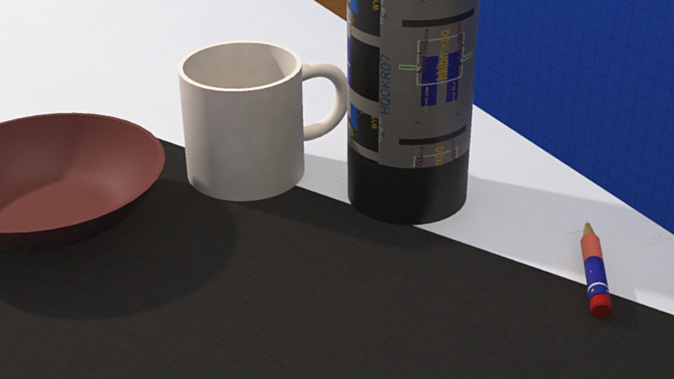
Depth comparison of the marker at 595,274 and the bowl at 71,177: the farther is the bowl.
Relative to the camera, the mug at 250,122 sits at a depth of 62.0 cm.
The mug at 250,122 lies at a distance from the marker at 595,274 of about 22.1 cm.
